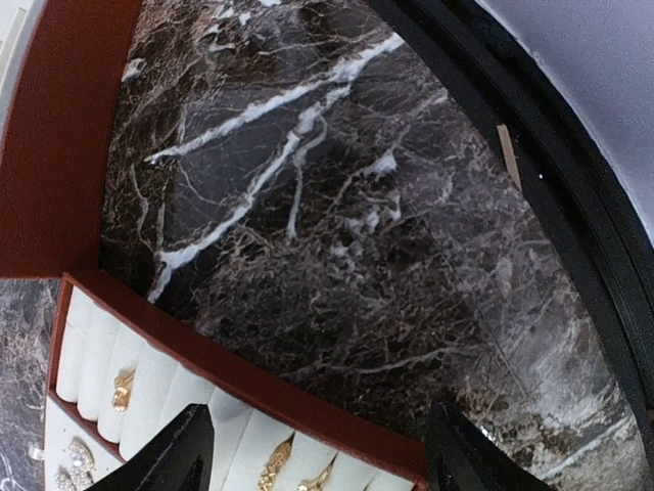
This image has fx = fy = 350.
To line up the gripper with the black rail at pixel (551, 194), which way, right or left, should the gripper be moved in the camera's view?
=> right
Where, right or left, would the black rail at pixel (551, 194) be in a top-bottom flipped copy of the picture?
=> right
